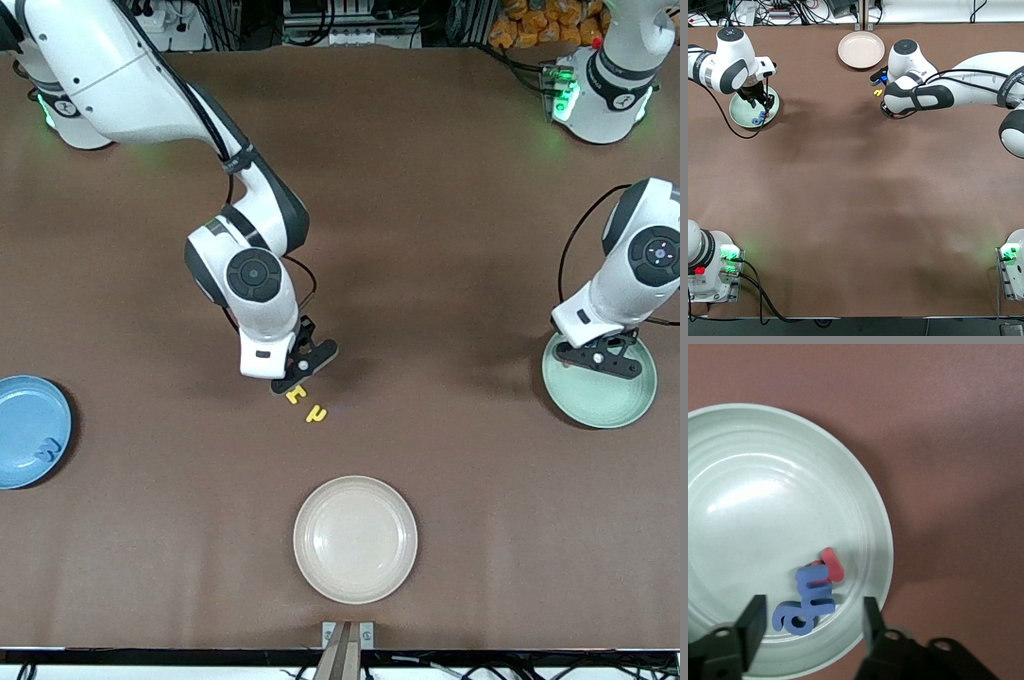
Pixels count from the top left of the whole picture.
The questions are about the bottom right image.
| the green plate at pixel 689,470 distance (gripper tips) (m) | 0.138 |
